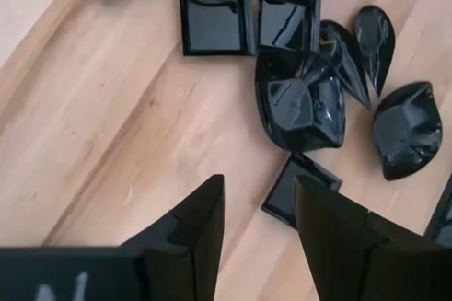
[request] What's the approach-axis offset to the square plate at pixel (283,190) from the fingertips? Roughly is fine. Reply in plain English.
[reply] Around 14 centimetres to go.
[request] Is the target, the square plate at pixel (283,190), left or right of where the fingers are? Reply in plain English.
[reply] It's right for the square plate at pixel (283,190).
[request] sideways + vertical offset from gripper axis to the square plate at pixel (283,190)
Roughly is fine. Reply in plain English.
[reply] Go 3 centimetres to the right and 8 centimetres down.
